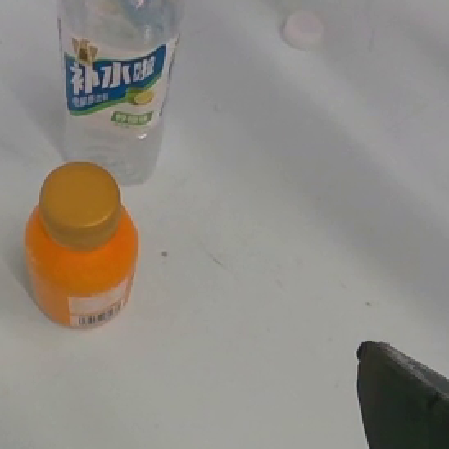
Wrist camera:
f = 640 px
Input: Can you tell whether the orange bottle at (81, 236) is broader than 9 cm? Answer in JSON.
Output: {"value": false}
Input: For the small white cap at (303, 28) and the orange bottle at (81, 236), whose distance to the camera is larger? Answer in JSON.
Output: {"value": "small white cap"}
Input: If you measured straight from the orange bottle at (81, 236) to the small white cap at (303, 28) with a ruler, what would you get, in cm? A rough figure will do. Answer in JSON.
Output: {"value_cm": 33}
